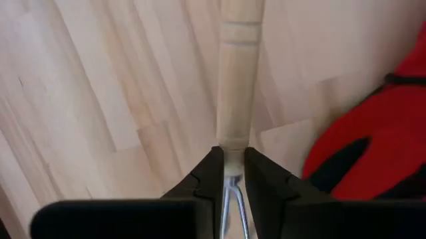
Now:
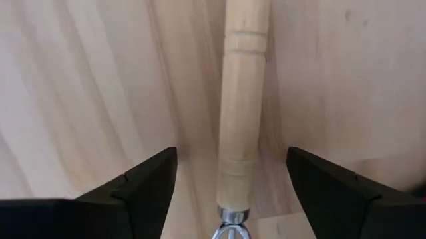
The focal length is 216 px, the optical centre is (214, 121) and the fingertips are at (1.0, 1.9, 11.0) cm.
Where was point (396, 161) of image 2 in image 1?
[349, 77]
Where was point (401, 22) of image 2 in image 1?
out of view
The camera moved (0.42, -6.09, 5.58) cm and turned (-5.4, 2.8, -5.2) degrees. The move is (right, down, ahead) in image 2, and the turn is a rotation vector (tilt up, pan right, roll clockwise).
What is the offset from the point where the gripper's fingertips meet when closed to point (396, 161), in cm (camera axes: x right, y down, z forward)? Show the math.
Match in image 1: (349, 77)
Lens distortion: small
With the camera's turn undone = (349, 77) rotated by (5.4, -2.8, 5.2) degrees = (342, 69)
Disparity in y = 69 - 161 = -92 px
Pixels from centre = 69 - 121 = -52 px
Depth = (focal length · move down - pixels from centre · move ahead) / disparity = (216 · (-6.09) - (-52) · 5.58) / (-92) = (-1315.44 - (-290.16)) / (-92) = -1025.28 / (-92) = 11.1 cm
Right of the camera = (x - centre x) · depth / focal length = (396 - 214) · 11.1 / 216 = 9.4 cm
Down from the camera = (y - centre y) · depth / focal length = (161 - 121) · 11.1 / 216 = 2.1 cm
From the fingertips = (right, down, depth) - fingertips = (9.4, 2.1, 11.1) - (1.0, 1.9, 11.0) = (8.4, 0.2, 0.1) cm
Would the fingertips close on that exact spot? no
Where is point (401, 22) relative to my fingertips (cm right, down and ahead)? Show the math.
Match in image 1: out of view, so can't triangulate
Estimated depth ≈ 9.2 cm
Right of the camera ≈ 8.1 cm
Down from the camera ≈ -4.3 cm
From the fingertips = (right, down, depth) - fingertips = (8.1, -4.3, 9.2) - (1.0, 1.9, 11.0) = (7.1, -6.2, -1.8) cm
Would the fingertips close on that exact spot? no
